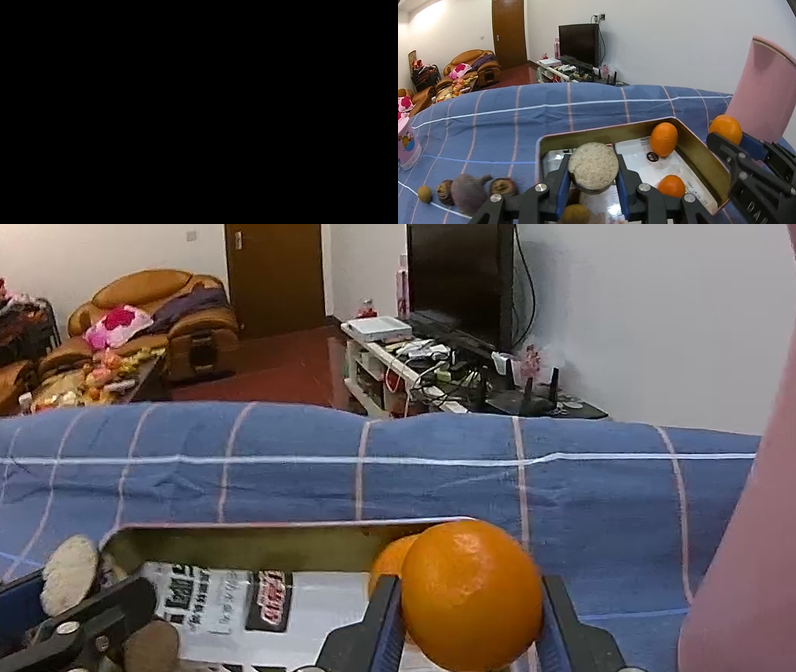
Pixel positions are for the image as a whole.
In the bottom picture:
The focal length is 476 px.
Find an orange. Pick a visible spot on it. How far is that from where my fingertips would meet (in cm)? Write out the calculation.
Where the fingertips would meet: pixel (468, 596), depth ≈ 12.9 cm
Orange: pixel (473, 596), depth ≈ 10.0 cm
Forward = object depth - fingertip depth = 10.0 - 12.9 = -2.9 cm
Right of the fingertips ≈ 0.1 cm
Down from the fingertips ≈ -0.9 cm
Distance = sqrt(forward^2 + right^2 + down^2) = sqrt((-2.9)^2 + 0.1^2 + (-0.9)^2) = 3.0 cm
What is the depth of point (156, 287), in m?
3.012
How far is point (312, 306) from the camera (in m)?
4.152
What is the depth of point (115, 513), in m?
0.260
